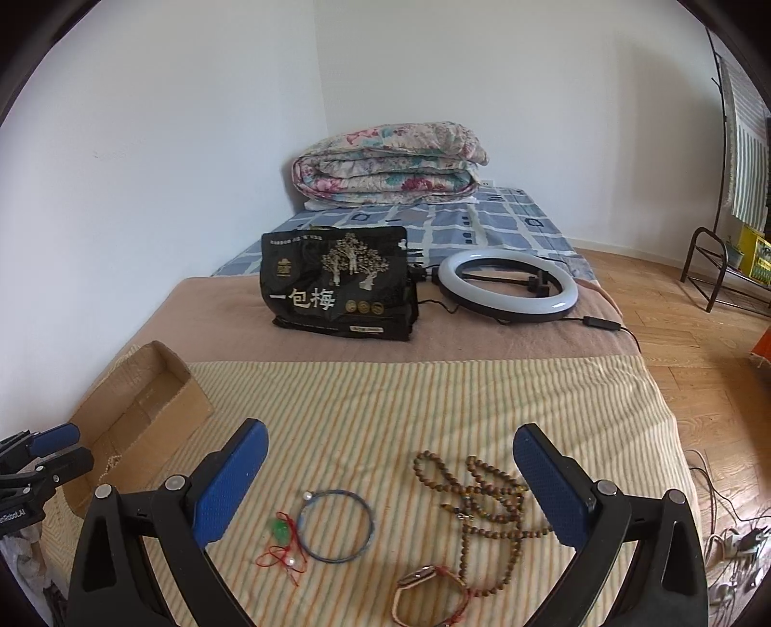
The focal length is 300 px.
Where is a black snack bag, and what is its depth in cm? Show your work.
Pixel: (333, 281)
Edge pixels: (336, 228), (340, 336)
Size in pixels = √((340 − 336)² + (336 − 228)²) = 108 px
Real size ≈ 15.2 cm
Depth = focal length × real size ÷ size in pixels = 300 × 15.2 ÷ 108 = 42.2 cm
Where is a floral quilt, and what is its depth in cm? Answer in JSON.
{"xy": [392, 164], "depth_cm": 96.6}
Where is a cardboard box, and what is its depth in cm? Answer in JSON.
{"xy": [148, 405], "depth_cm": 32.2}
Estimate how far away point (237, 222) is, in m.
0.831
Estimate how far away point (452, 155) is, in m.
0.882
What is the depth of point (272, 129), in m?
0.887
